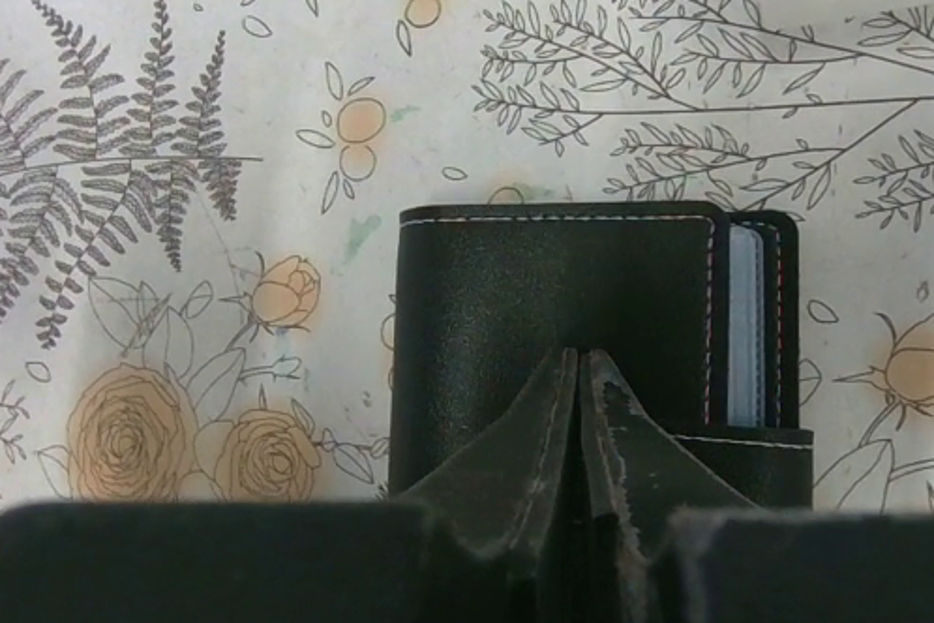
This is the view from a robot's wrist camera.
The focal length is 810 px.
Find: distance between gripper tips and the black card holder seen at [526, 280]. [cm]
About 2.0 cm.
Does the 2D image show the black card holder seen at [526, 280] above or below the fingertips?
Above.
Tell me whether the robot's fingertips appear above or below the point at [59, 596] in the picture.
Above.
